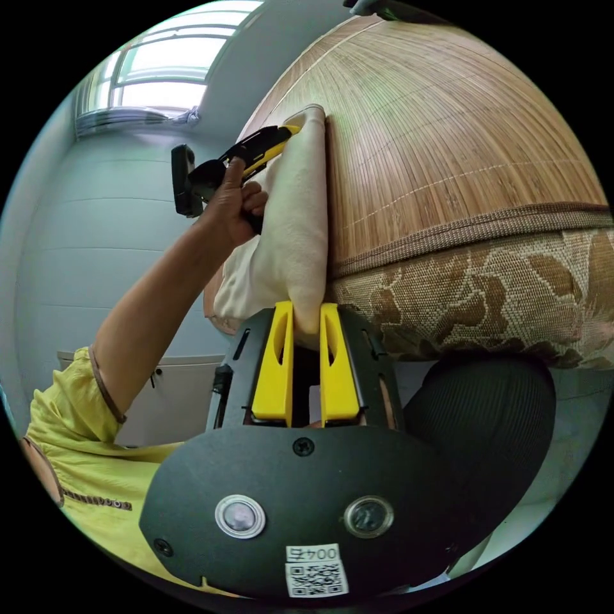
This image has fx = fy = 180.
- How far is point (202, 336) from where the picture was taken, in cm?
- 151.3 cm.
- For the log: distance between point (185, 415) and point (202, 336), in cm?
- 82.5 cm.
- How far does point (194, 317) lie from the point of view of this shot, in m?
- 1.481 m.
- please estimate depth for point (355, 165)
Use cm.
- 14.8 cm.
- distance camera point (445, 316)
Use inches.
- 3.8 in.
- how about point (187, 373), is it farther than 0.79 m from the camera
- Yep.
